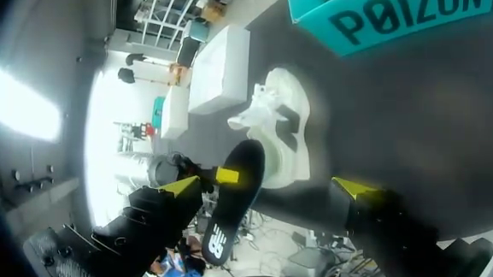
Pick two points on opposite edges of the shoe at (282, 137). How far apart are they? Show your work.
Real span ≈ 24.8 cm
Endpoints: (254, 86), (305, 178)
Span in pixels = √((305 − 254)² + (178 − 86)²) = 105 px
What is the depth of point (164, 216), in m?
0.068
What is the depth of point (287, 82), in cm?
42.0
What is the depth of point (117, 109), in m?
3.253
